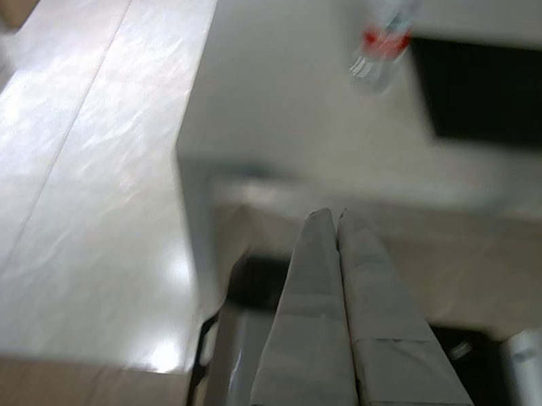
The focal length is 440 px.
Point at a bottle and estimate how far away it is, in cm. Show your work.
Position in the image: (385, 37)
Opposite edges: (362, 34), (406, 46)
Apparent size = sqrt((406 - 362)^2 + (46 - 34)^2) = 46 px
True size ≈ 6.3 cm
Depth = focal length * true size / apparent size = 440 * 6.3 / 46 = 60.3 cm
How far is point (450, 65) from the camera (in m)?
0.736
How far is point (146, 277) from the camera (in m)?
1.391
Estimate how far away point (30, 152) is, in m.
1.614
